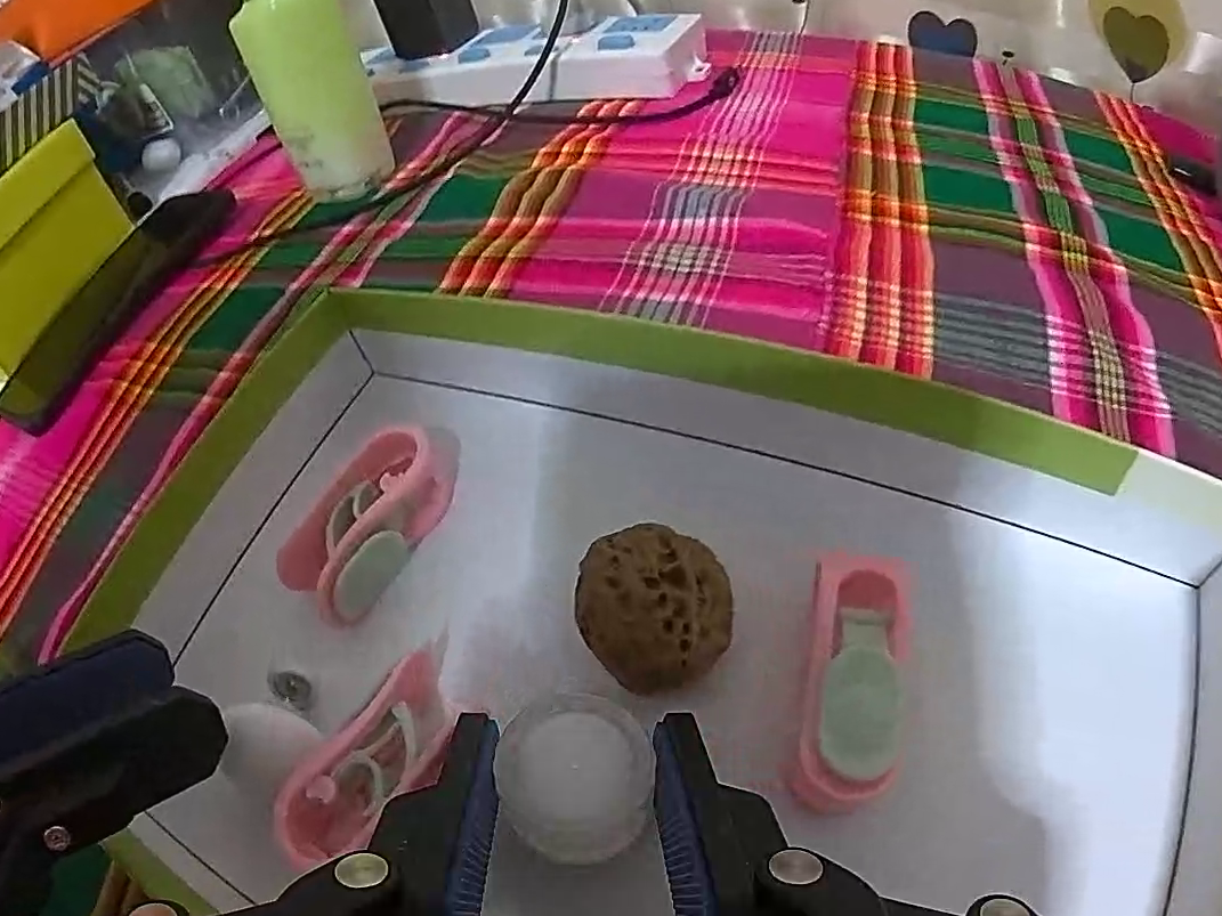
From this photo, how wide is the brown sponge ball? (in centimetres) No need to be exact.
3 centimetres.
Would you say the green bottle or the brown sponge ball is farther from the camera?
The green bottle.
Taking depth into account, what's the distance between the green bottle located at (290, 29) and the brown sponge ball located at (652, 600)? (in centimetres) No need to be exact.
28 centimetres.
